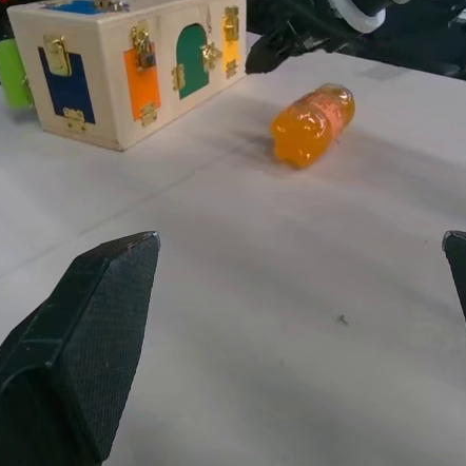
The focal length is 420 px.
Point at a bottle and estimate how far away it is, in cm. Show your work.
Location: (312, 125)
Endpoints: (292, 103), (331, 143)
Size in the image = sqrt((331 - 292)^2 + (143 - 103)^2) = 56 px
Physical size: about 5.0 cm
Distance = focal length * physical size / size in the image = 420 * 5.0 / 56 = 37.5 cm
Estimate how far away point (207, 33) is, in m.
0.473
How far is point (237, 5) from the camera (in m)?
0.512
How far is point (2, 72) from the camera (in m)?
0.400
